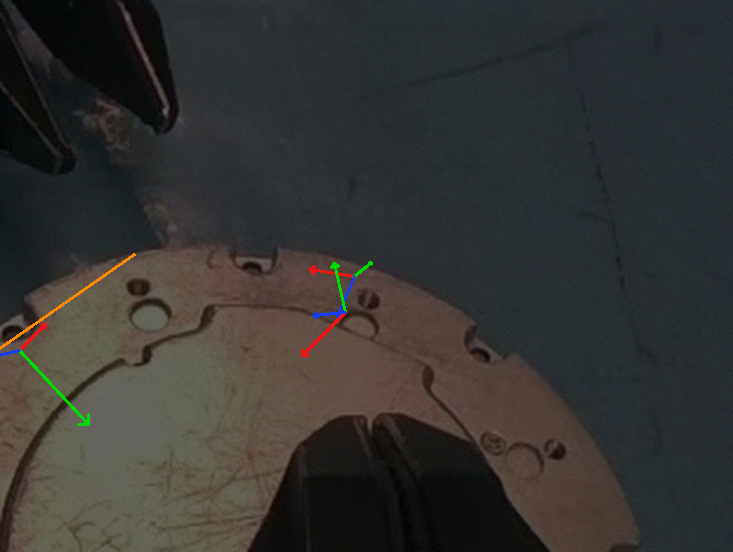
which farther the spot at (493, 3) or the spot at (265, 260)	The spot at (493, 3).
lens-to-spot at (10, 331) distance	11.8 cm.
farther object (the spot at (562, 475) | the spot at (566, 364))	The spot at (566, 364).
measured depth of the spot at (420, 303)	13.2 cm.
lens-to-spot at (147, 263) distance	12.7 cm.
